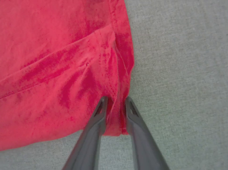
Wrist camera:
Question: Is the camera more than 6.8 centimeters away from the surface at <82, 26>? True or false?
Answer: true

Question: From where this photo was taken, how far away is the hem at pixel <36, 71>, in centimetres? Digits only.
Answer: 11.8

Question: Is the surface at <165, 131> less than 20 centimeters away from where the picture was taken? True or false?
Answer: true

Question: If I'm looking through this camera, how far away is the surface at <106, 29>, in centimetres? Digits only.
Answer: 11.2

